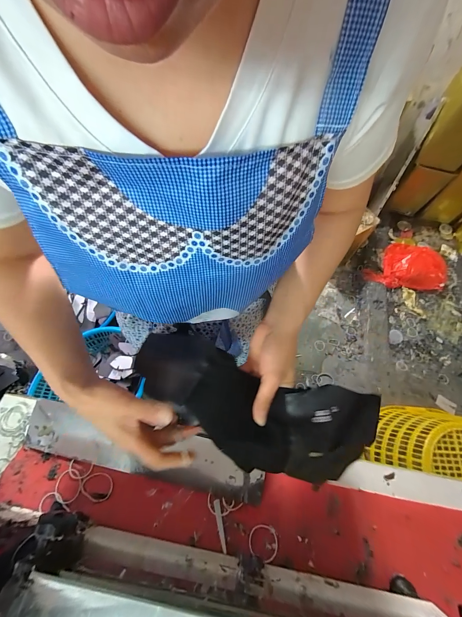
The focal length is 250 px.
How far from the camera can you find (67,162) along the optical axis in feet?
0.56

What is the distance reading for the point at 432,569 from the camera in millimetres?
411

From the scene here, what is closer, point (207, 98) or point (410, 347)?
point (207, 98)

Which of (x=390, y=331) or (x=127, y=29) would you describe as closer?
(x=127, y=29)

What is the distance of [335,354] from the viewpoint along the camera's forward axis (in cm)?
132.5

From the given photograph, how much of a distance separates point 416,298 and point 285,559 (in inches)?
58.97

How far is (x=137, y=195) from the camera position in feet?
0.62

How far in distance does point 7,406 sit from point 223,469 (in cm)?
45.6

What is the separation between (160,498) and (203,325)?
32.2 cm

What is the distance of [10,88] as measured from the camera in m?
0.14

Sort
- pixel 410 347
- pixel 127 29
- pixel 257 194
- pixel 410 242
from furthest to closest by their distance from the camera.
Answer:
pixel 410 242
pixel 410 347
pixel 257 194
pixel 127 29

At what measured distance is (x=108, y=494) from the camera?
443 millimetres

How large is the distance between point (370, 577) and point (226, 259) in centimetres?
54.0

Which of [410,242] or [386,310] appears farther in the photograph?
[410,242]

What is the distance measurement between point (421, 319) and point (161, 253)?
1626 millimetres

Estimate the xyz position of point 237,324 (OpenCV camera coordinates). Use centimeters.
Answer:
(1.2, 2.8, 43.4)

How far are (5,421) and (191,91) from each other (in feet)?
2.15

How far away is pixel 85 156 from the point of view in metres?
0.17

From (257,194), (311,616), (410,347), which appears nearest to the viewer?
(257,194)

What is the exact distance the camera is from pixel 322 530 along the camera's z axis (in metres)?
0.41

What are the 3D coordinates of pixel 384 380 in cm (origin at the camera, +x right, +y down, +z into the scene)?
(74.0, 34.5, 120.1)

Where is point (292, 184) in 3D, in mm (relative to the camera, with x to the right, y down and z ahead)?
(48, -97, 195)

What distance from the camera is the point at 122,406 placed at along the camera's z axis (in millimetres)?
275
